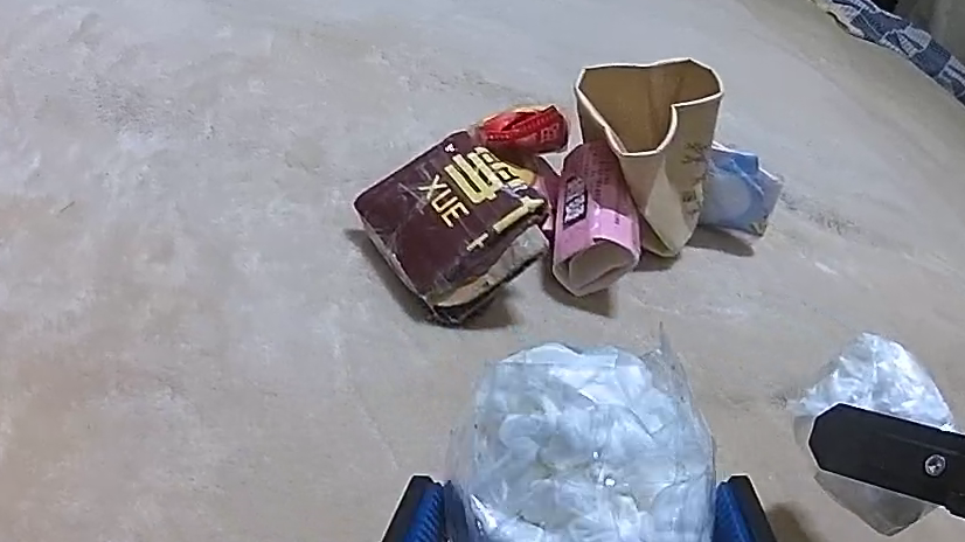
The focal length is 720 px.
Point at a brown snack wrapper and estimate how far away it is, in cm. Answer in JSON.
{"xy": [455, 221], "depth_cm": 25.4}
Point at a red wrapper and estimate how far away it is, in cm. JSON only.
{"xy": [521, 124], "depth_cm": 29.7}
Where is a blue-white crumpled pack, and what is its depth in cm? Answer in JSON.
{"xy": [741, 192], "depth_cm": 34.8}
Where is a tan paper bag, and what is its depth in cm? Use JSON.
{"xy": [659, 133], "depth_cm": 30.6}
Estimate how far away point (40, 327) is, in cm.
17.6
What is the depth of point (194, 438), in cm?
18.0
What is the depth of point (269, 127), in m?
0.290
